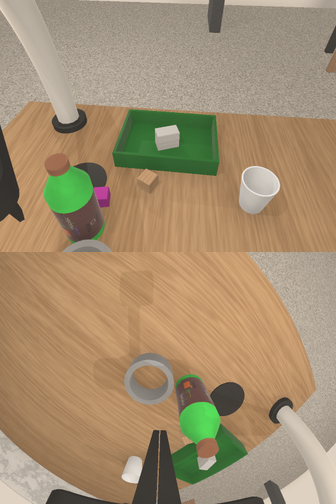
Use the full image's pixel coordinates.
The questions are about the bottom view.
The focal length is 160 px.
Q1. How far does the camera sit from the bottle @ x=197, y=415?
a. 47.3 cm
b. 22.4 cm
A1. b. 22.4 cm

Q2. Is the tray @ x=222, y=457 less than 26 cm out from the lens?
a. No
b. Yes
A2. a. No

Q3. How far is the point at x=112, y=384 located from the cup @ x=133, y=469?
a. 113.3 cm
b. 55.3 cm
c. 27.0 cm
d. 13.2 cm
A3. c. 27.0 cm

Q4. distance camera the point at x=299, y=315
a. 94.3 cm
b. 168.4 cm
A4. a. 94.3 cm

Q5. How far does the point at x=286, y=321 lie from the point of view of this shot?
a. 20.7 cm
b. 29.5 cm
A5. b. 29.5 cm

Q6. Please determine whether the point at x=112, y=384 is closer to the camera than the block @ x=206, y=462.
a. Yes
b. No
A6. a. Yes

